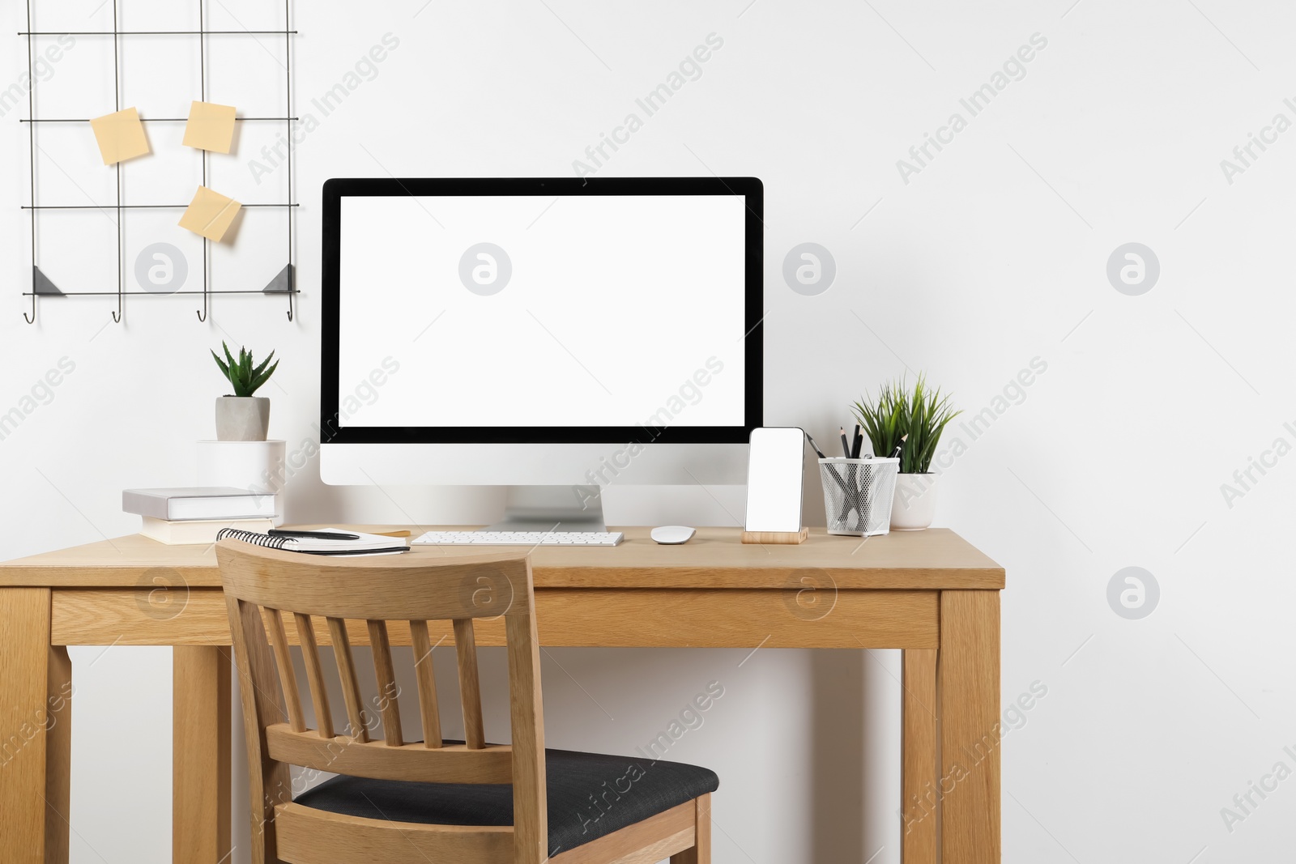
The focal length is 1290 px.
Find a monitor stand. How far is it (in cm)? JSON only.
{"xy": [552, 509], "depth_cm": 186.9}
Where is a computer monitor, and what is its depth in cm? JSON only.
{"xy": [542, 337], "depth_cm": 181.4}
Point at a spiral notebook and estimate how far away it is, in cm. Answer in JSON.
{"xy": [321, 543], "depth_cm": 162.8}
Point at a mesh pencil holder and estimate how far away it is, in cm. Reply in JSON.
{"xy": [859, 494], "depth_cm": 181.7}
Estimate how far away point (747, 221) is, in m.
1.81
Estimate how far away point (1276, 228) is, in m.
2.04
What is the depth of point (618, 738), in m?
2.09
